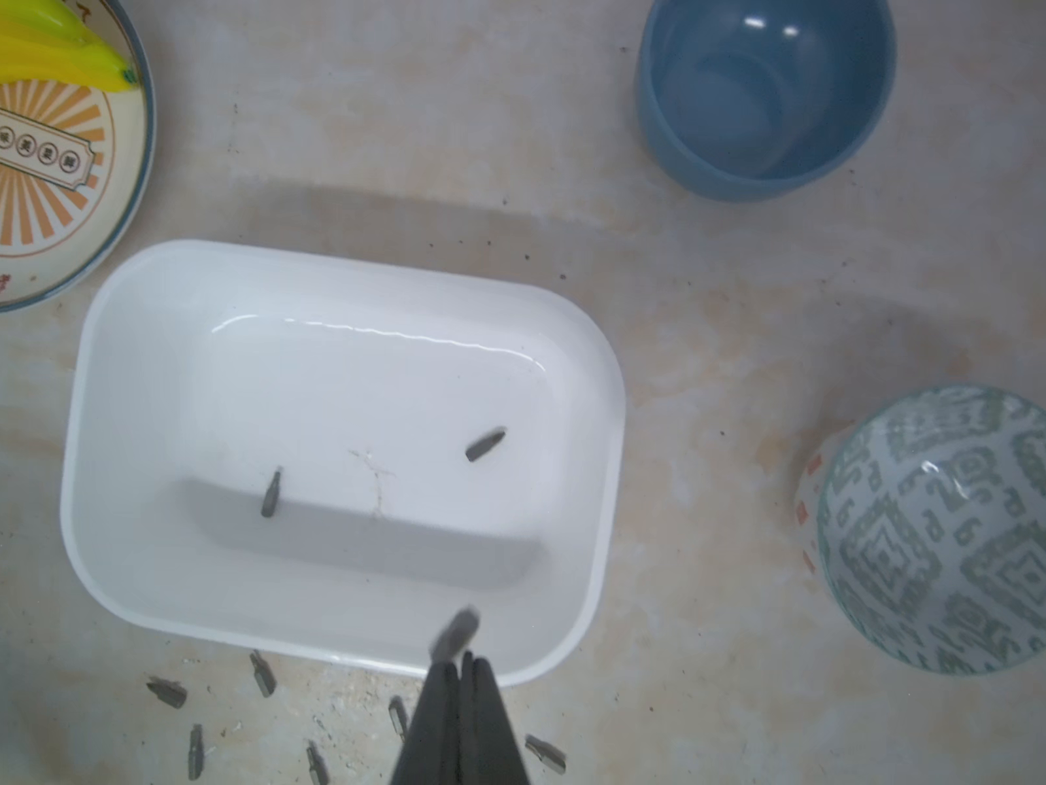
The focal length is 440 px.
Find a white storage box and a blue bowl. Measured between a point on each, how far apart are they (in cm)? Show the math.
White storage box: at (127, 407), depth ≈ 21.1 cm
Blue bowl: at (763, 94), depth ≈ 24.3 cm
Offset across the image ≈ 36.5 cm
Depth offset = 24.3 − 21.1 = 3.2 cm
Total distance = √(offset across the image² + depth offset²) = √(36.5² + 3.2²) = 36.6 cm
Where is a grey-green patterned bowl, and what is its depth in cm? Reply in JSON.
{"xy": [956, 530], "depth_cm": 22.5}
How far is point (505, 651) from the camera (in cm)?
20.0
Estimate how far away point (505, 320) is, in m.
0.242
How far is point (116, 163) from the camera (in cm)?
26.0
